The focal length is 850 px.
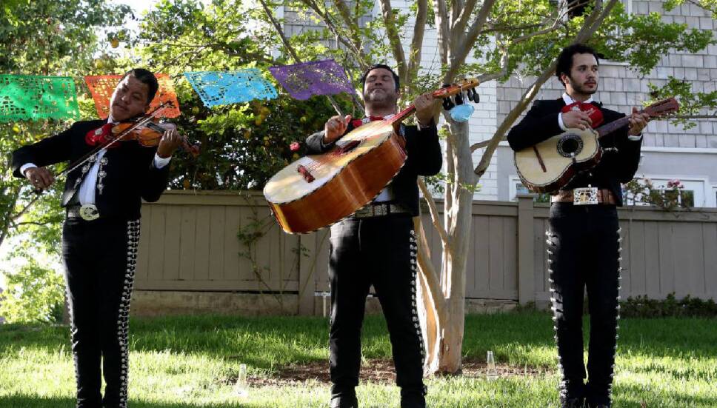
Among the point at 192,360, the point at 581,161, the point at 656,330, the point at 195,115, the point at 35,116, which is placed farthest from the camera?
the point at 195,115

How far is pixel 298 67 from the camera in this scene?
618 centimetres

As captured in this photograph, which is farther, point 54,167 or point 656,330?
point 54,167

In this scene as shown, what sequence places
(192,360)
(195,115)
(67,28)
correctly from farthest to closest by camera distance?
(67,28) > (195,115) > (192,360)

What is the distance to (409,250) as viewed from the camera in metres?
4.19

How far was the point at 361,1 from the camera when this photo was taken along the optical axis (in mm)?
6617

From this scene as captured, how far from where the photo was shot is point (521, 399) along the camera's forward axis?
5082mm

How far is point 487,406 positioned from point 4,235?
1085cm

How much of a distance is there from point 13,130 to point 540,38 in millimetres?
6403

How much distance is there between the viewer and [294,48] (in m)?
6.94

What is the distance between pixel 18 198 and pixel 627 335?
9.35m

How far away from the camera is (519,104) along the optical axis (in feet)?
22.6

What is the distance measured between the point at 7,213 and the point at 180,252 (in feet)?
10.4

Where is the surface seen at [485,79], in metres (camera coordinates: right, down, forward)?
(0.95, -0.93, 6.37)

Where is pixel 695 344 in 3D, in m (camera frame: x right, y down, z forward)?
(3.02, 1.26, 7.65)

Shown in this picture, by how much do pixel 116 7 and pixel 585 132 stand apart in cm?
1437

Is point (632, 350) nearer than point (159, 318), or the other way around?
point (632, 350)

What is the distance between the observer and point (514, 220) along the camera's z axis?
33.4 feet

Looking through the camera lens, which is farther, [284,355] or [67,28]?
[67,28]

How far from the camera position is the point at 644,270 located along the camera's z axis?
407 inches

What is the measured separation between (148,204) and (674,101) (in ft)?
22.2

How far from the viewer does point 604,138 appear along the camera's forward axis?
14.1 feet

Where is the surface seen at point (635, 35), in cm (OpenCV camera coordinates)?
(234, -142, 719)
